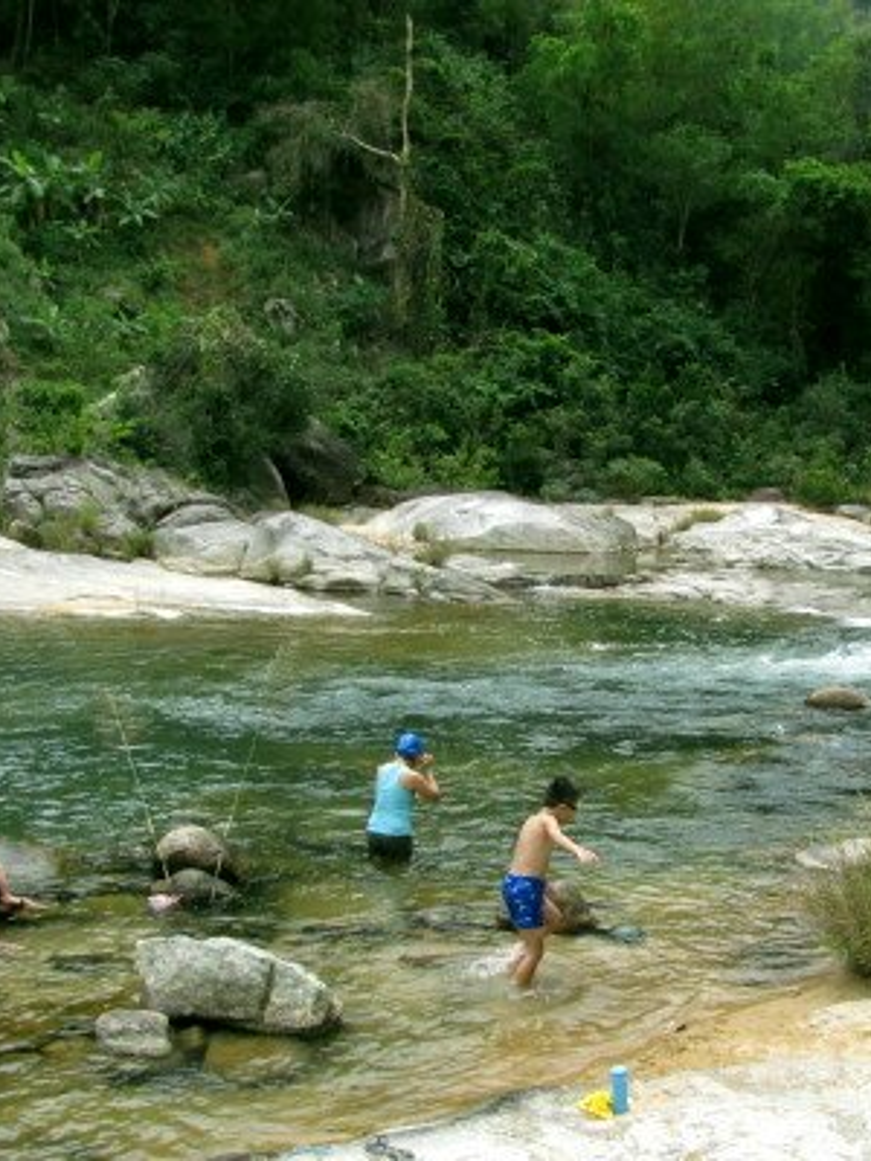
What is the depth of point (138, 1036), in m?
7.195
